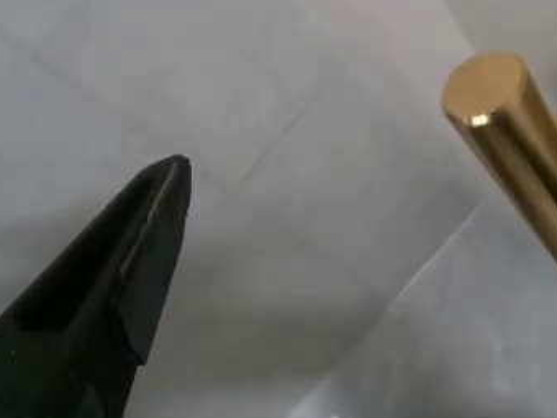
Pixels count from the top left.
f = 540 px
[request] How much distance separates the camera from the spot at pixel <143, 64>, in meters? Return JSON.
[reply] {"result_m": 0.534}
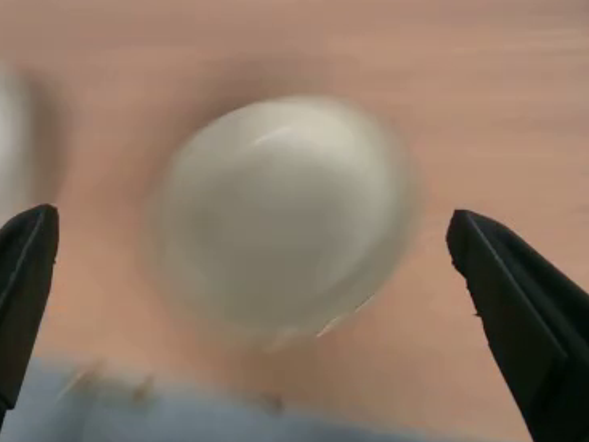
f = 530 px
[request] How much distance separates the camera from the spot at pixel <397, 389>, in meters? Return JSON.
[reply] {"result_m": 0.242}
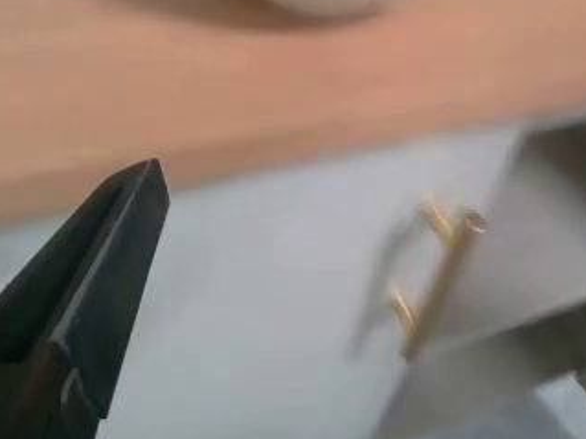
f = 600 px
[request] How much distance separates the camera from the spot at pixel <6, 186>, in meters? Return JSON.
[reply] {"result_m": 0.161}
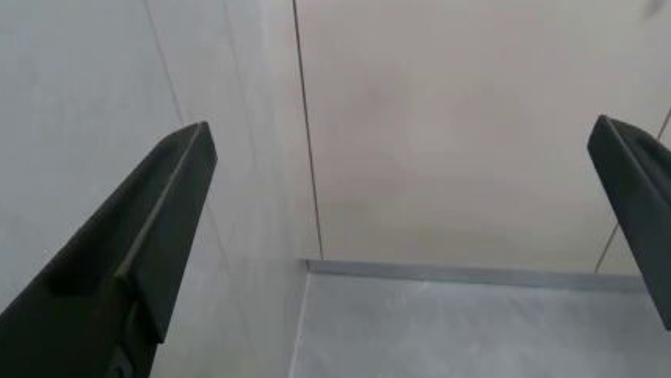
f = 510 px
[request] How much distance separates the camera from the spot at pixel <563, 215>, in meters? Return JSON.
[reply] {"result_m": 0.645}
